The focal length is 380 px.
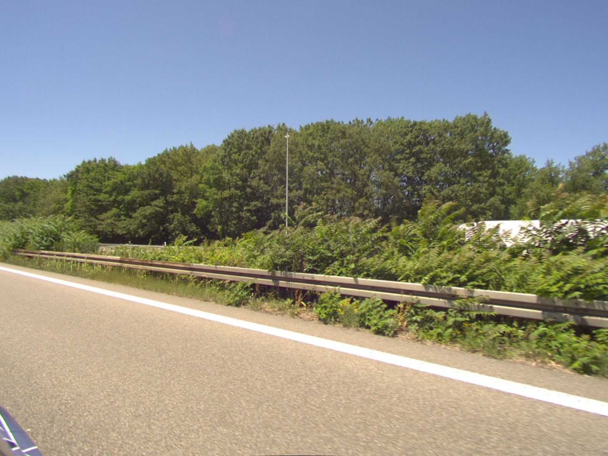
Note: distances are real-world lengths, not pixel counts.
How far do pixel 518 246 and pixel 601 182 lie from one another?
7156 cm

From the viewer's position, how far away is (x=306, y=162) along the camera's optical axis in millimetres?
60474

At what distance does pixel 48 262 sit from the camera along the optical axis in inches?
660

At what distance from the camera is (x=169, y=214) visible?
2982 inches

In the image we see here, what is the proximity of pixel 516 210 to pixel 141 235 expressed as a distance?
232ft

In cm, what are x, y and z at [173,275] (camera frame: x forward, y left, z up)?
(1082, 373, -132)

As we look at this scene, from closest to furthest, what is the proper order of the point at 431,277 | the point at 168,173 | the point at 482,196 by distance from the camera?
the point at 431,277 < the point at 482,196 < the point at 168,173

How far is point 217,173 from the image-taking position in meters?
64.2

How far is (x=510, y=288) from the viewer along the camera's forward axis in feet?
17.0

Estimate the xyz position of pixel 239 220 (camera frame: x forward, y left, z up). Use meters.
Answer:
(66.88, 11.48, 1.32)

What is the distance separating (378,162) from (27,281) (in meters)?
51.0

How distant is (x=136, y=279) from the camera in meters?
10.8

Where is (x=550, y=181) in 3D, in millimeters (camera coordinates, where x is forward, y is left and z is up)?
(66019, -42684, 7898)

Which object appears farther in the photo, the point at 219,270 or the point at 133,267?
the point at 133,267

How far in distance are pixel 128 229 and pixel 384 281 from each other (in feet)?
242

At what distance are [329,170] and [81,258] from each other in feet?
176

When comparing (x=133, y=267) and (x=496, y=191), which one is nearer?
(x=133, y=267)

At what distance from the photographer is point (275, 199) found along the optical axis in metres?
60.2

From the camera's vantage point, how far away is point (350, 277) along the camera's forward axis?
22.4 ft

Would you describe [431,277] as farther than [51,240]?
No

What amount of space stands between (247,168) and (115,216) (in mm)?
31098

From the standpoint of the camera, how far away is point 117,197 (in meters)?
76.4

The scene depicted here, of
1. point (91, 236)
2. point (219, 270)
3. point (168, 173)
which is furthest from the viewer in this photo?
point (168, 173)
